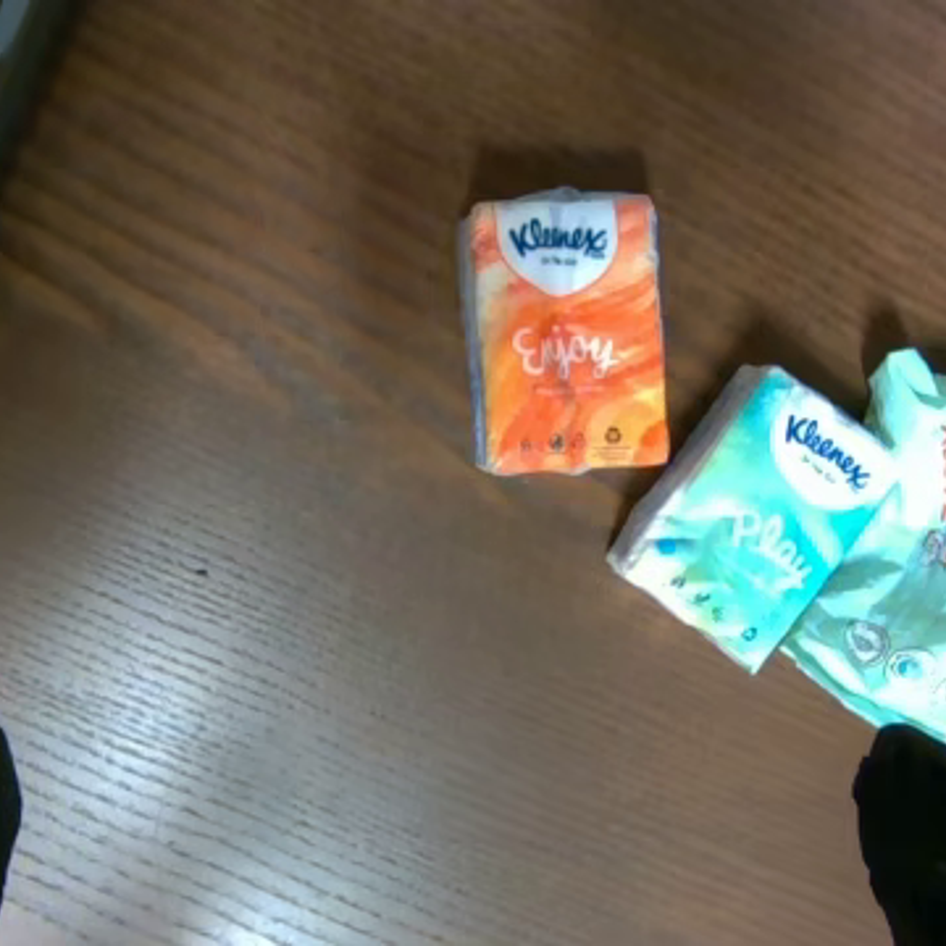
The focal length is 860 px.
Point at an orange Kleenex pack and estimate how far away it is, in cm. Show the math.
Location: (561, 245)
Edge pixels: (555, 190), (571, 471)
Span in the image = sqrt((571 - 555)^2 + (471 - 190)^2) = 281 px
Actual span ≈ 7.6 cm
Depth = focal length * actual span / span in the image = 860 * 7.6 / 281 = 23.3 cm
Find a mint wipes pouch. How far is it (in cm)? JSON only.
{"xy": [900, 642], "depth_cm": 24.7}
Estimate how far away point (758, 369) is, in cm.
24.7
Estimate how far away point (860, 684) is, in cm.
24.7
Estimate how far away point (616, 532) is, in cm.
26.7
